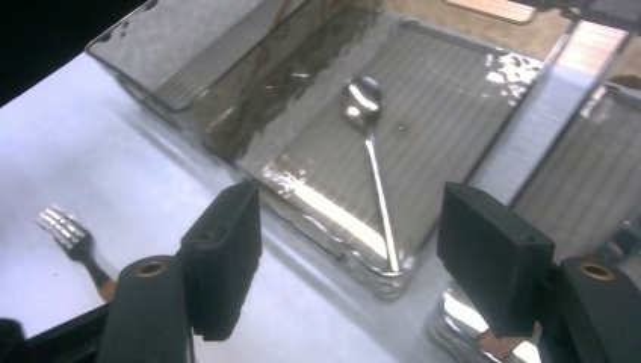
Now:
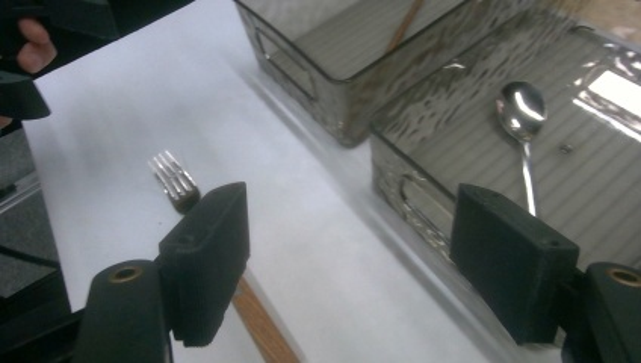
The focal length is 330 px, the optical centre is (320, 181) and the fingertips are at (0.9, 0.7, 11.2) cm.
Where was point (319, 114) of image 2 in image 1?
[191, 141]
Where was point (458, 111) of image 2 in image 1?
[314, 111]
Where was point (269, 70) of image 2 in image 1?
[146, 110]
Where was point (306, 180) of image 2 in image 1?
[189, 202]
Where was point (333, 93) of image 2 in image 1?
[186, 120]
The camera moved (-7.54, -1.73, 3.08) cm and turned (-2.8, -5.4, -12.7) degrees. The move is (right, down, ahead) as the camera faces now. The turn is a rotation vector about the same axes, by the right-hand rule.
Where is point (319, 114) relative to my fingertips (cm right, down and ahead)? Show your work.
In image 1: (191, 141)
Lens distortion: small
Without the rotation = (191, 141) rotated by (2.8, 5.4, 12.7) degrees = (238, 103)
Shift in x = 238 - 319 = -81 px
Pixels from centre = 238 - 320 = -82 px
Depth = (focal length * move right - pixels from centre * move ahead) / shift = (330 * (-7.54) - (-82) * 3.08) / (-81) = (-2488.2 - (-252.56)) / (-81) = -2235.64 / (-81) = 27.6 cm
Right of the camera = (x - centre x) * depth / focal length = (319 - 320) * 27.6 / 330 = -0.1 cm
Down from the camera = (y - centre y) * depth / focal length = (114 - 181) * 27.6 / 330 = -5.6 cm
From the fingertips = (right, down, depth) - fingertips = (-0.1, -5.6, 27.6) - (0.9, 0.7, 11.2) = (-1.0, -6.3, 16.4) cm
Between the fingers? no
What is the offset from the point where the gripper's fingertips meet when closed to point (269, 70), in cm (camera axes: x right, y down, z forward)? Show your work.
In image 1: (146, 110)
Lens distortion: small
Without the rotation = (146, 110) rotated by (2.8, 5.4, 12.7) degrees = (202, 64)
Shift in x = 202 - 269 = -67 px
Pixels from centre = 202 - 320 = -118 px
Depth = (focal length * move right - pixels from centre * move ahead) / shift = (330 * (-7.54) - (-118) * 3.08) / (-67) = (-2488.2 - (-363.44)) / (-67) = -2124.76 / (-67) = 31.7 cm
Right of the camera = (x - centre x) * depth / focal length = (269 - 320) * 31.7 / 330 = -4.9 cm
Down from the camera = (y - centre y) * depth / focal length = (70 - 181) * 31.7 / 330 = -10.7 cm
From the fingertips = (right, down, depth) - fingertips = (-4.9, -10.7, 31.7) - (0.9, 0.7, 11.2) = (-5.8, -11.4, 20.5) cm
Between the fingers? no
